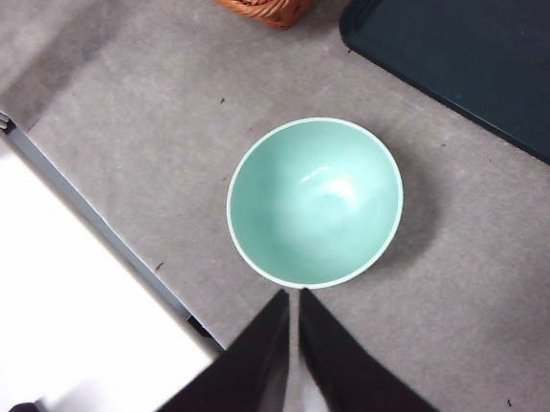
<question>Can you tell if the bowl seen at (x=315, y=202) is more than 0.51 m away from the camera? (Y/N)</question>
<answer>N</answer>
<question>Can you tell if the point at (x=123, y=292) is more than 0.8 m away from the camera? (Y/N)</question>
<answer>N</answer>
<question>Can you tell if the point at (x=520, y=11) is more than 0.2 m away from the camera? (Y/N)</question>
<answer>Y</answer>
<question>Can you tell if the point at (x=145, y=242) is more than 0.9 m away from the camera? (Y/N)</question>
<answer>N</answer>
